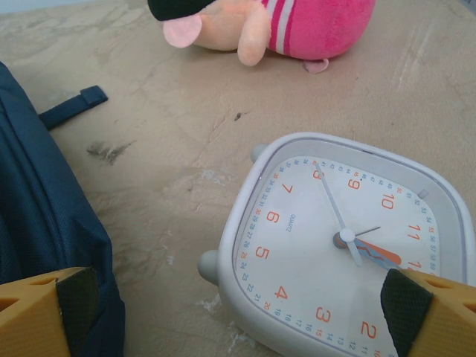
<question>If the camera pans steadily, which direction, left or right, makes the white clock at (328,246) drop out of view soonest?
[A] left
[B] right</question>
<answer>A</answer>
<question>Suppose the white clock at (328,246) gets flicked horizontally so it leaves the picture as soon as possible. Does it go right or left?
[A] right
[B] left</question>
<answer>A</answer>
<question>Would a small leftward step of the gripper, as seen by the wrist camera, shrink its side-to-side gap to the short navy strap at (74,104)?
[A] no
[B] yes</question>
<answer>B</answer>
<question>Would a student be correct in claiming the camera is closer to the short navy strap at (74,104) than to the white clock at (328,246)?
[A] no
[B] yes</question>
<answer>A</answer>
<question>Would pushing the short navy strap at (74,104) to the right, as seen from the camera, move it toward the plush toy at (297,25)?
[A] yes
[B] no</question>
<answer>A</answer>
